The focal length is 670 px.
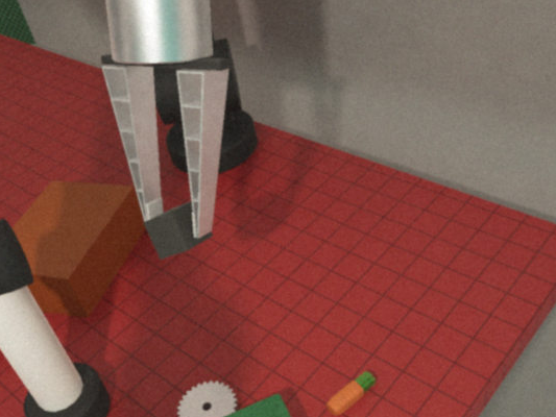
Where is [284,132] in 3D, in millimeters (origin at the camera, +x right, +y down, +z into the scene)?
(8, -101, 902)

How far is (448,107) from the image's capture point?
826 mm

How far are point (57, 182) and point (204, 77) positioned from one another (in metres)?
0.42

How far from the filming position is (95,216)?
72.9 cm

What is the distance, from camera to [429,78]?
81.9 centimetres

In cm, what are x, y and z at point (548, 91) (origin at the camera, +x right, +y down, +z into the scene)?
(28.9, -12.6, 72.2)

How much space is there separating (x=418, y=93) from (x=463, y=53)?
0.09 m

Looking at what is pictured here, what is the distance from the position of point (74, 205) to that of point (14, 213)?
0.16 metres

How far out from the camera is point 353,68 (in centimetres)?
89.4

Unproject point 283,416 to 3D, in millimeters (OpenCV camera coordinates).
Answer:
(4, 164, 529)

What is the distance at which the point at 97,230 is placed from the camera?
70.9 cm

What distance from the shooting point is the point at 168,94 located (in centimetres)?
79.3

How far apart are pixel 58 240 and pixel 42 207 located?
0.229 ft

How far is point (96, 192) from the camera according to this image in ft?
2.50

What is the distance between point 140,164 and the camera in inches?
19.30

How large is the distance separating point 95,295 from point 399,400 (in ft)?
1.09

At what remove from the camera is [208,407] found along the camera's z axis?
1.907ft
